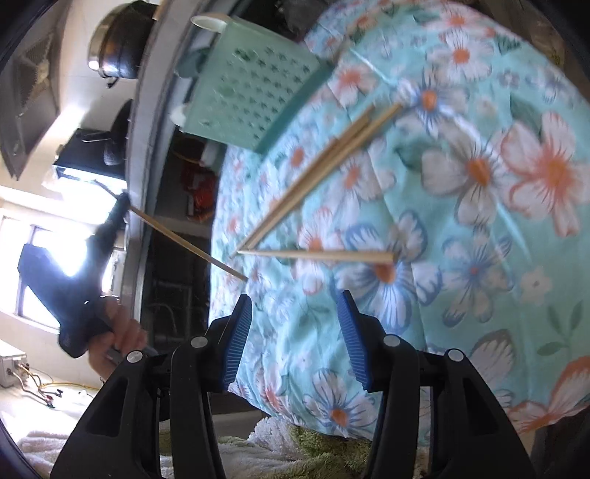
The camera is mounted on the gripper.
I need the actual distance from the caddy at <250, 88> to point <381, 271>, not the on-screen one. 25.4 cm.
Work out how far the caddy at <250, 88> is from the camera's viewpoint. 22.9 cm.
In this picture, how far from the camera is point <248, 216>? 33.1 cm.
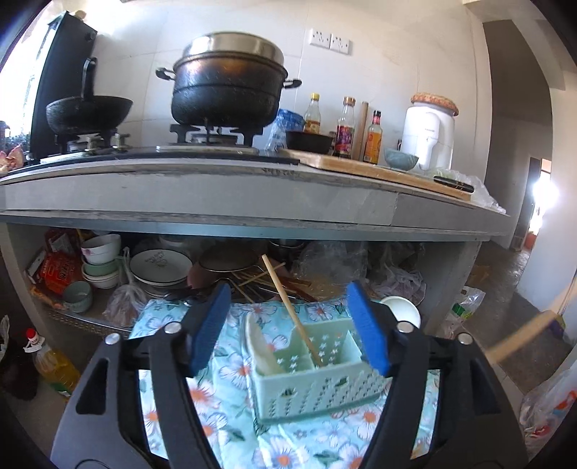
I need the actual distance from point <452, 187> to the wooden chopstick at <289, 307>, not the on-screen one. 52.8 cm.
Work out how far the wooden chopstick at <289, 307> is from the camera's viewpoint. 22.5 cm.
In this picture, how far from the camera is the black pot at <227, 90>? 36.0 cm.
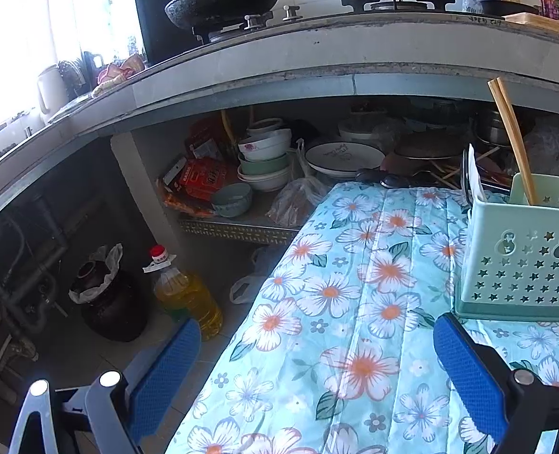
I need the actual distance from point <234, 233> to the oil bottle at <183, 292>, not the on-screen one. 26.0 cm.
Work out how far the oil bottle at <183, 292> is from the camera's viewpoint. 83.0 cm.
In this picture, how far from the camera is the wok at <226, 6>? 50.4 cm.
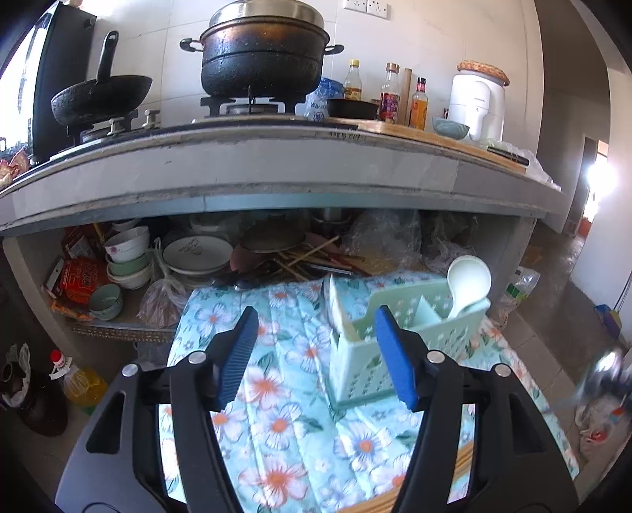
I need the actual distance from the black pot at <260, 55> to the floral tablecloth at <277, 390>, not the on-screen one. 52.6 cm.
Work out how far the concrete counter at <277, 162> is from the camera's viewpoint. 26.6 cm.
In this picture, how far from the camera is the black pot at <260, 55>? 31.6 cm.
